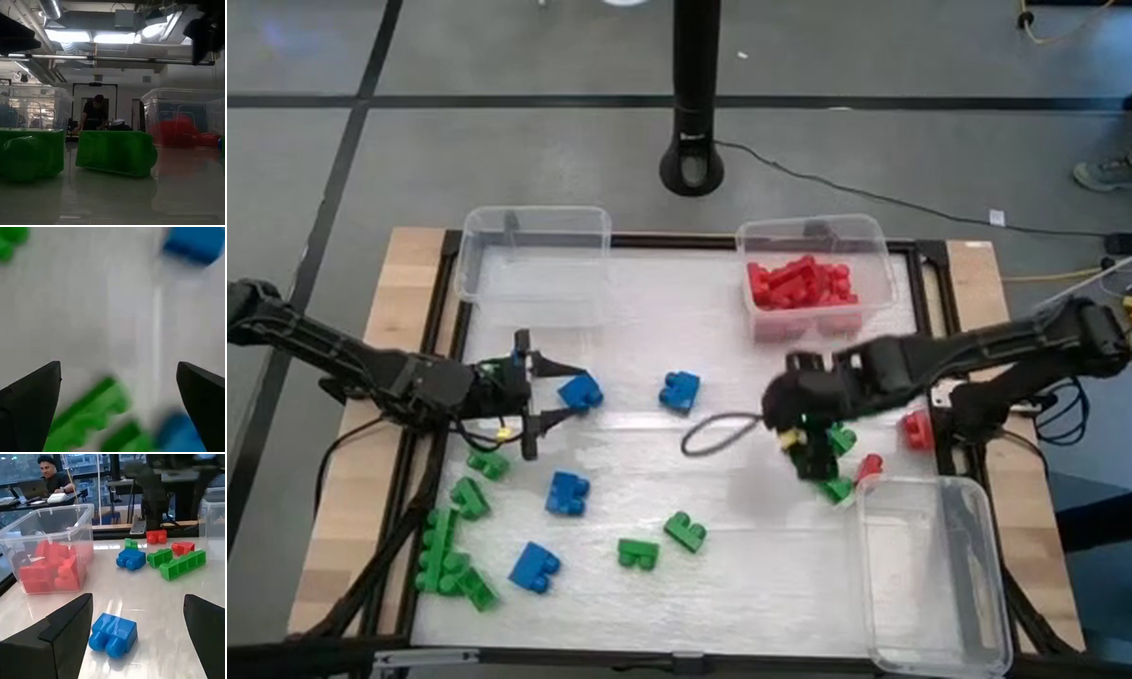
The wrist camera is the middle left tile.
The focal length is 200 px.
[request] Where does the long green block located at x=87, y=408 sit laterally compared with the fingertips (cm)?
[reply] left by 2.5 centimeters
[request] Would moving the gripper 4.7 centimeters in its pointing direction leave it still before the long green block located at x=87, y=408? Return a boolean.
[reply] true
